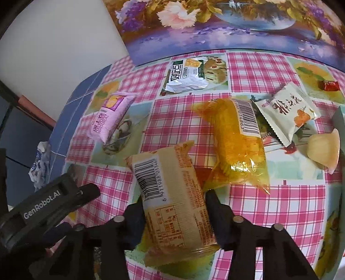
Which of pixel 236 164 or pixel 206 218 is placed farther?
pixel 236 164

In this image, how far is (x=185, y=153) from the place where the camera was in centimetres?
10.8

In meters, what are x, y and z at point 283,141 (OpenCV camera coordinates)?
(0.124, -0.002, 0.122)

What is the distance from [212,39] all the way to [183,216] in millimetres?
313

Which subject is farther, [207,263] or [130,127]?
[130,127]

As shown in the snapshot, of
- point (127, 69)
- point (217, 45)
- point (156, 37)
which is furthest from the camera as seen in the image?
point (127, 69)

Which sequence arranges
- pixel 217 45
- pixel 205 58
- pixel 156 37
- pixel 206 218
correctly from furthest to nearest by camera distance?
pixel 156 37
pixel 217 45
pixel 205 58
pixel 206 218

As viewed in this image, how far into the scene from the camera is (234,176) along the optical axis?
0.105 meters

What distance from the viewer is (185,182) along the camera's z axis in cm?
9.4

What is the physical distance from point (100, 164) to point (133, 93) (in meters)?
0.140

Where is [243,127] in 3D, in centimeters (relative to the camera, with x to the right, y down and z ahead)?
(6.0, -1.2, 10.8)

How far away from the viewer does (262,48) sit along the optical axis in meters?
0.201

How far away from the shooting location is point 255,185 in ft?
0.389

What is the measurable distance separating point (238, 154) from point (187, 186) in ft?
0.161

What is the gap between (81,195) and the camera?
0.346 feet

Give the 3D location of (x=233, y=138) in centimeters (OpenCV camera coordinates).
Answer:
(5.0, -0.2, 10.9)

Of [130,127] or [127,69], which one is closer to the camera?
[130,127]

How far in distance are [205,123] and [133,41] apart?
287mm

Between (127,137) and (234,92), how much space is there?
0.178m

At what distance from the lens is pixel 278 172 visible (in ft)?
0.379

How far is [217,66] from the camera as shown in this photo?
22.1cm

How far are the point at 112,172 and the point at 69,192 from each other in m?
0.127

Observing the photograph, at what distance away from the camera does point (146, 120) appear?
22.1 centimetres
